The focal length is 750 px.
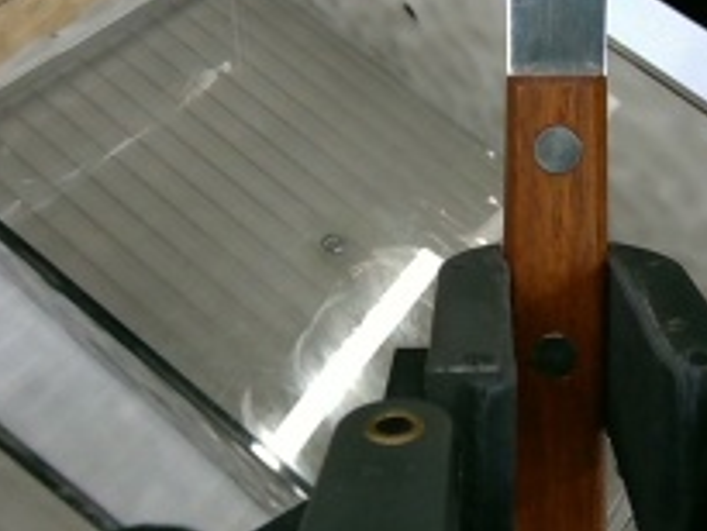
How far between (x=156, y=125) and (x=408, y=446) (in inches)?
9.36

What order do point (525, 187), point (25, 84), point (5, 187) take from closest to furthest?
point (525, 187)
point (5, 187)
point (25, 84)

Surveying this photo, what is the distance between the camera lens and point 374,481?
2.43 inches

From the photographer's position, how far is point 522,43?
0.274ft

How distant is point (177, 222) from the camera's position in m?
0.263

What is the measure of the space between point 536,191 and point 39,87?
0.246 meters

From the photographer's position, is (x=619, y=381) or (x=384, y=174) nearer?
(x=619, y=381)

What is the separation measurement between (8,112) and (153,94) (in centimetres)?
4.7

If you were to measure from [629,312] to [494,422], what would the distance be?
21 mm

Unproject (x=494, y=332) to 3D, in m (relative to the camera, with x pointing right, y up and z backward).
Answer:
(0.015, -0.007, -0.077)

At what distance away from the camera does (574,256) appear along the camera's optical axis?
86 millimetres

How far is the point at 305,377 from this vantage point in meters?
0.239

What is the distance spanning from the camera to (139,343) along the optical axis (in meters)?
0.159

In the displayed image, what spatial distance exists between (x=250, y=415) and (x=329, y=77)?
5.35 inches

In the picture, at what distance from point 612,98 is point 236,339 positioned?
0.463 feet

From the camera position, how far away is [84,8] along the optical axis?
29.1 centimetres

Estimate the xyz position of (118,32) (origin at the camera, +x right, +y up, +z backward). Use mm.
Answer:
(-87, 88, -301)

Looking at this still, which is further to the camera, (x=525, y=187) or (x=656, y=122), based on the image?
(x=656, y=122)

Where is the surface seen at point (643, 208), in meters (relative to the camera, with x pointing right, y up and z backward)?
(0.101, 0.020, -0.247)

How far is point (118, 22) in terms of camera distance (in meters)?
0.303

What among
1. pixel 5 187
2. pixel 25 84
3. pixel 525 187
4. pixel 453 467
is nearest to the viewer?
pixel 453 467

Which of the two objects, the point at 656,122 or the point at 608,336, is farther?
the point at 656,122

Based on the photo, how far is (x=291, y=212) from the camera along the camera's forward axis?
0.267m
